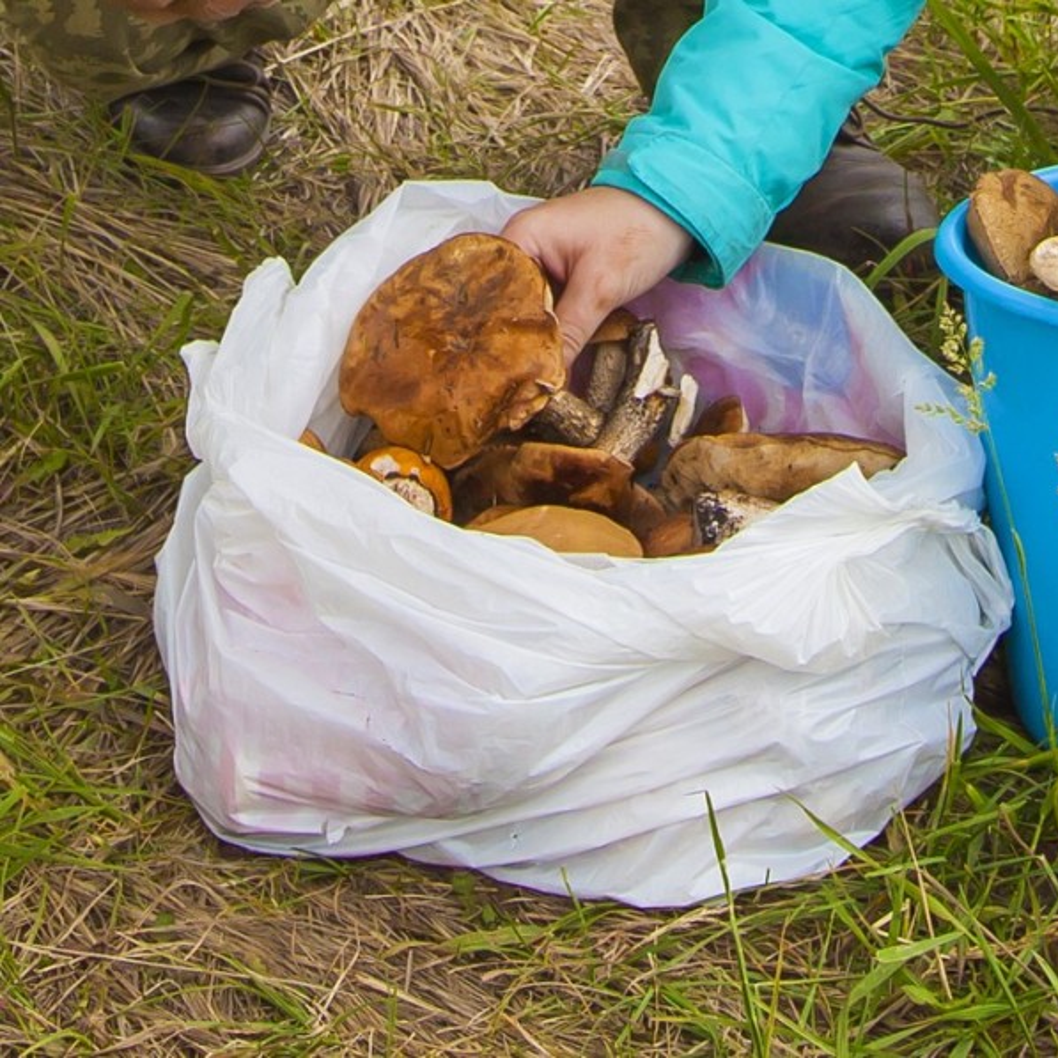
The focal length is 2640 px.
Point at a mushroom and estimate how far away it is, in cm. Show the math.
Location: (766, 465)
Opposite edges: (661, 474), (901, 451)
Apparent size = √((901 - 661)² + (474 - 451)²) = 241 px
True size ≈ 12.1 cm
Depth = focal length · true size / apparent size = 2640 · 12.1 / 241 = 132.5 cm
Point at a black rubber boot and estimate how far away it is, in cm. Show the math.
Location: (202, 119)
Opposite edges: (112, 117), (270, 110)
Apparent size = √((270 - 112)² + (117 - 110)²) = 158 px
True size ≈ 9.9 cm
Depth = focal length · true size / apparent size = 2640 · 9.9 / 158 = 165.4 cm
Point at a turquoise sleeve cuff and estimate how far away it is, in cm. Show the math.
Location: (692, 199)
Opposite edges: (622, 137), (752, 254)
Apparent size = √((752 - 622)² + (254 - 137)²) = 175 px
True size ≈ 9.0 cm
Depth = focal length · true size / apparent size = 2640 · 9.0 / 175 = 135.8 cm
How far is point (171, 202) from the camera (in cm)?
162.7
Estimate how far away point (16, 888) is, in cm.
122.8
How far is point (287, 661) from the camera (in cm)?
123.1
